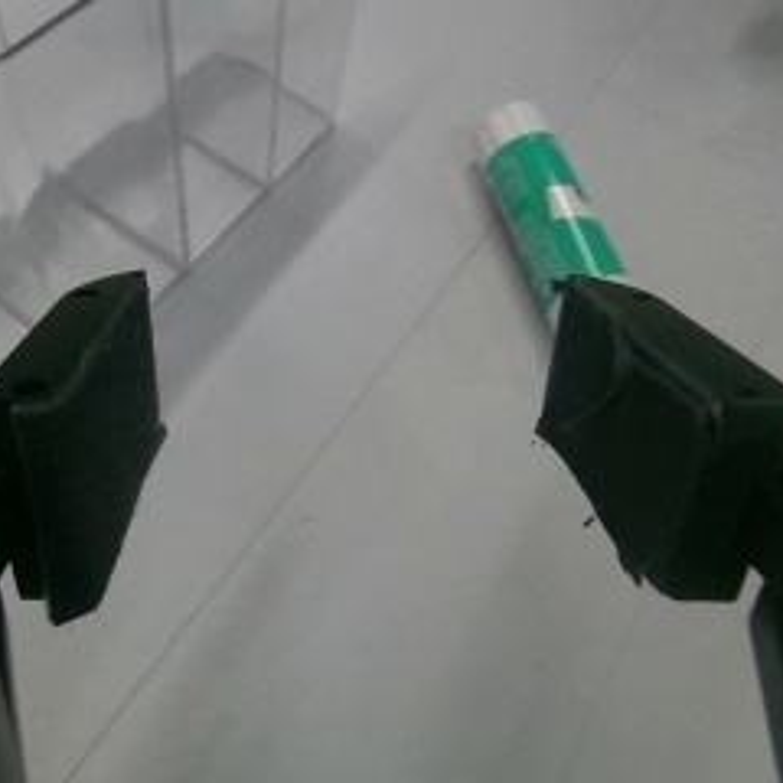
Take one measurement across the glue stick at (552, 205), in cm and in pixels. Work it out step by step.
Actual size: about 2.3 cm
Edge pixels: (508, 225), (582, 192)
Size in the image = sqrt((582 - 508)^2 + (225 - 192)^2) = 81 px
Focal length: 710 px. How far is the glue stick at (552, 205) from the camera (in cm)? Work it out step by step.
Distance = focal length * actual size / size in the image = 710 * 2.3 / 81 = 20.2 cm
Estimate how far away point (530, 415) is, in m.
0.21
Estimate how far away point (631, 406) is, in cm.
9.3
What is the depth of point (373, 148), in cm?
24.8
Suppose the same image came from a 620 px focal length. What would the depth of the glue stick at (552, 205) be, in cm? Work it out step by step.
Distance = focal length * actual size / size in the image = 620 * 2.3 / 81 = 17.6 cm
